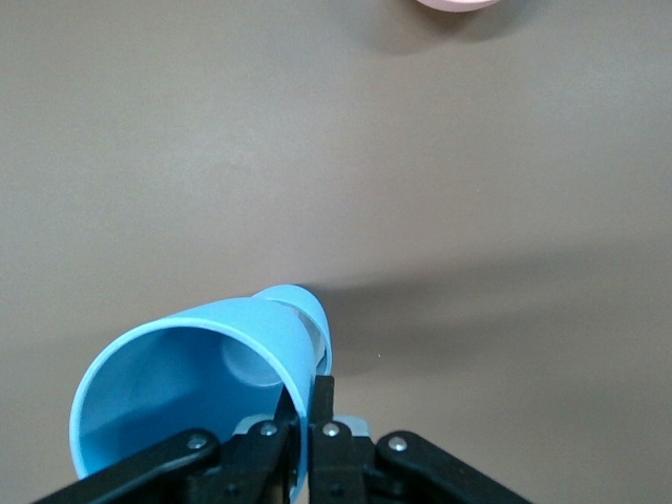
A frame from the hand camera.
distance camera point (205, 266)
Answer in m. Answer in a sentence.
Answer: From the lens, point (205, 266) is about 0.357m away.
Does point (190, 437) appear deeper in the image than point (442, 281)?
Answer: no
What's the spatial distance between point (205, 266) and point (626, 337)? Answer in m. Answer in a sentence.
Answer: The straight-line distance between point (205, 266) and point (626, 337) is 0.384m.
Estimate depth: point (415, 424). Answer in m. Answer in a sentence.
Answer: The distance between the lens and point (415, 424) is 0.375m.
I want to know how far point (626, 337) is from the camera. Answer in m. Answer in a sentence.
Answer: The range from the camera to point (626, 337) is 0.365m.
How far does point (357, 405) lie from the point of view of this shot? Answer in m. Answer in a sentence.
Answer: The scene depth at point (357, 405) is 0.373m.
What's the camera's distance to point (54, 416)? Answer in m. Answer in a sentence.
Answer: From where the picture was taken, point (54, 416) is about 0.373m away.
